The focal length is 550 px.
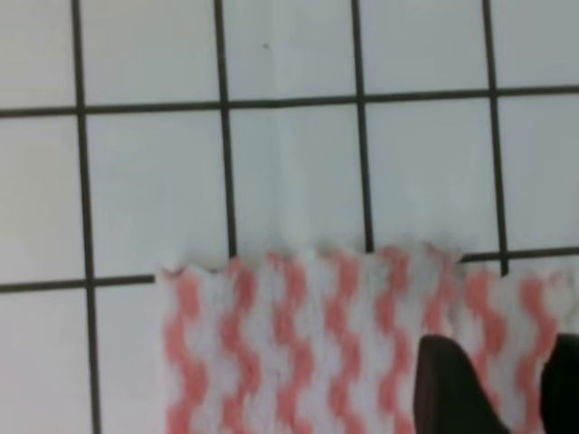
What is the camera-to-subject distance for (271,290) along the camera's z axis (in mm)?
155

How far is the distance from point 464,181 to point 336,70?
1.96 inches

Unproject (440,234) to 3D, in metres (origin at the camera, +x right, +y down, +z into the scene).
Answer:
(0.047, 0.000, 0.162)

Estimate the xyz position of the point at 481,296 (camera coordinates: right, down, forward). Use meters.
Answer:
(0.059, 0.018, 0.161)

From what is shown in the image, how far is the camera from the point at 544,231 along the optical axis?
165 mm

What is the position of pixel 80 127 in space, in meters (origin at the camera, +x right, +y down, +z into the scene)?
(-0.055, -0.029, 0.153)

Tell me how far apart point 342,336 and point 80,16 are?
0.377 ft

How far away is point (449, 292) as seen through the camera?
6.14 inches

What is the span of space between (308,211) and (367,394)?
55 millimetres

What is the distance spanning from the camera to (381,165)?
16.1 cm

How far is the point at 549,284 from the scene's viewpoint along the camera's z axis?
0.536ft

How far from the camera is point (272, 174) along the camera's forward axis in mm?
157

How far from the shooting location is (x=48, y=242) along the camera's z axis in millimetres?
151

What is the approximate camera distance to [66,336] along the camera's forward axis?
0.150 m

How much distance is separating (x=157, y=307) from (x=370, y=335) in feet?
0.195

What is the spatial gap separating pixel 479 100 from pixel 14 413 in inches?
6.18

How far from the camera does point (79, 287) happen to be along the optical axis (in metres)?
0.151
